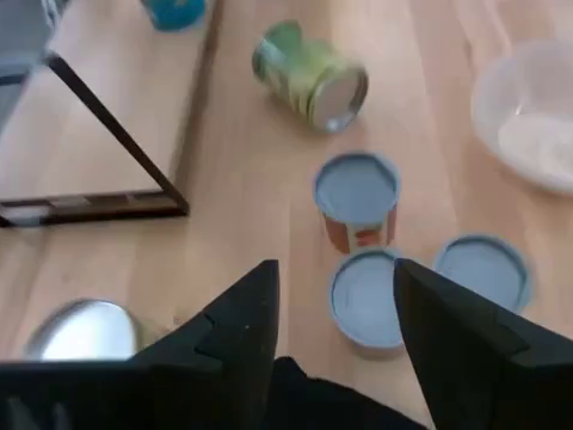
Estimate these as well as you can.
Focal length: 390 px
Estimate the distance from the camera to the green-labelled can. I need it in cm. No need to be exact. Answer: approximately 33 centimetres
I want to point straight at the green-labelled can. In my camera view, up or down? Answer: up
